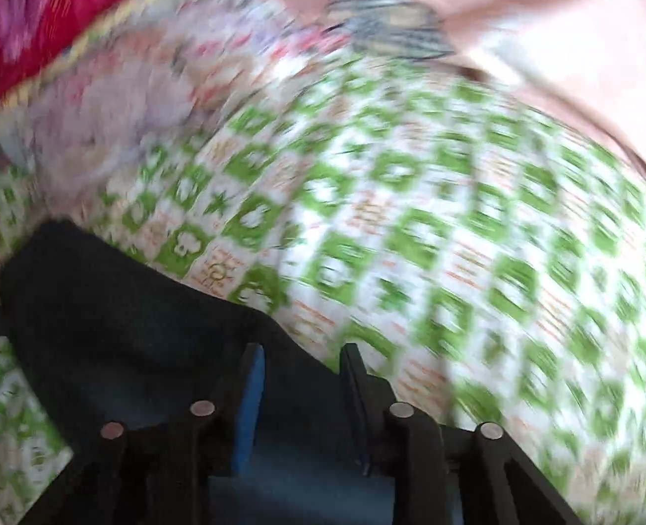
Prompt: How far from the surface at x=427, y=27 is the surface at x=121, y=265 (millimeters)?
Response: 417 millimeters

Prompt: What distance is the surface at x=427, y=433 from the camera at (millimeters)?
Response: 69 millimeters

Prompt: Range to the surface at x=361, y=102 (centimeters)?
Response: 30.5 centimeters

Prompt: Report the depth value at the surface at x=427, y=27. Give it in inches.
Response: 10.4 inches

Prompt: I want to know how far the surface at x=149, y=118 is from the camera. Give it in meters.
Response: 0.281 meters

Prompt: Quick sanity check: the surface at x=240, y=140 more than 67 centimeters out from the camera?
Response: No

